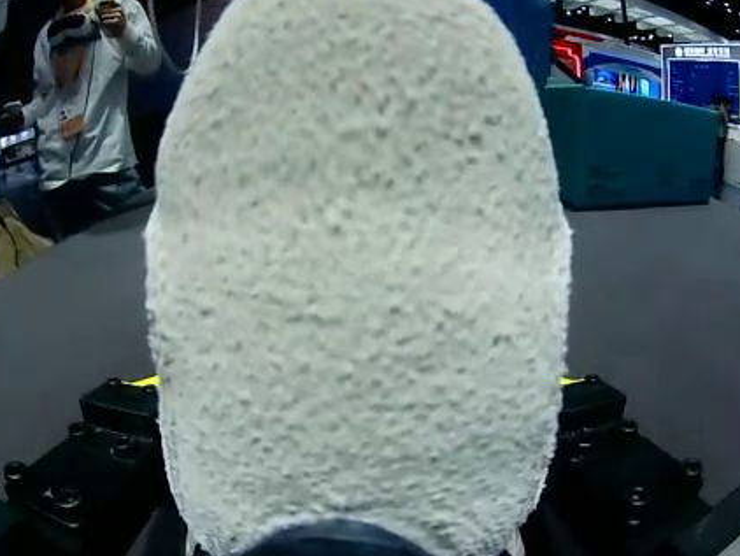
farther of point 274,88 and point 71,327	Point 71,327
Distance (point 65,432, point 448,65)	7 inches
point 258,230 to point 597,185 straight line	17 inches
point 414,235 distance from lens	2 inches
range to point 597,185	14 inches
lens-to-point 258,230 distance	2 inches
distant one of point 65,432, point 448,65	Point 65,432
